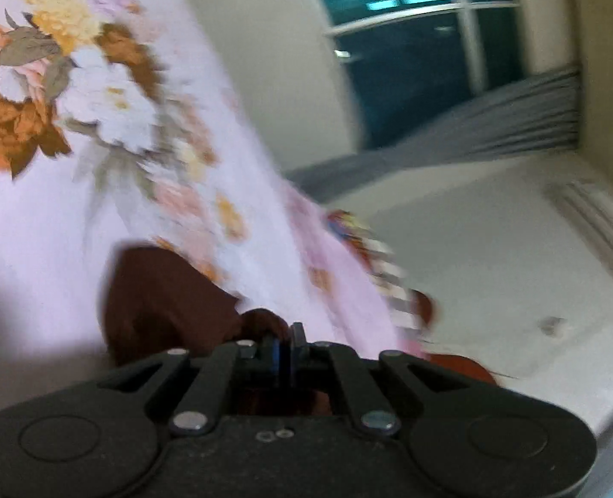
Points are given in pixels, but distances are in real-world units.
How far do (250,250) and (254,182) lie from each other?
0.783 feet

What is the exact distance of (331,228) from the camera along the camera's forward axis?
1.09 meters

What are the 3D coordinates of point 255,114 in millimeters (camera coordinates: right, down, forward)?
(-262, -709, 1548)

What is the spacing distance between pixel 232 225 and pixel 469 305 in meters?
1.37

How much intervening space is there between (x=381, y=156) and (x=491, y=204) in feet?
2.71

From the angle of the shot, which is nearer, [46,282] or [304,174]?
[46,282]

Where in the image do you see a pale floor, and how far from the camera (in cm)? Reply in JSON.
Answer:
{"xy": [486, 263], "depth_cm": 155.3}

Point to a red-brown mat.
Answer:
(465, 370)

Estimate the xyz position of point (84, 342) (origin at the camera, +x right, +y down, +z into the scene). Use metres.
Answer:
(-0.126, 0.054, 0.142)

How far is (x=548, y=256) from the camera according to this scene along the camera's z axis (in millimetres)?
1418

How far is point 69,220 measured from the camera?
15.9cm

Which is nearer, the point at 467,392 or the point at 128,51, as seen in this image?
the point at 467,392

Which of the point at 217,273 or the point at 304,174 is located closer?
the point at 217,273

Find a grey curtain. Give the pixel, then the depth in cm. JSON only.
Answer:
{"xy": [465, 121], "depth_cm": 165.0}

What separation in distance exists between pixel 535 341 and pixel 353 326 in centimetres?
101.5

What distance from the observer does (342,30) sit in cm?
135.4

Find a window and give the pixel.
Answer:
[401, 49]

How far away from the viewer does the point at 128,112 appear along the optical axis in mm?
257

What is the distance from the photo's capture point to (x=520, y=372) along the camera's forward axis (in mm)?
1088

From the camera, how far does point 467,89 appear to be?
1.66 meters

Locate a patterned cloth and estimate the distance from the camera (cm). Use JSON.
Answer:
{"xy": [379, 254], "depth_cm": 117.4}

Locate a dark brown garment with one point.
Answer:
(165, 297)

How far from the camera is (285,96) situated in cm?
151.8
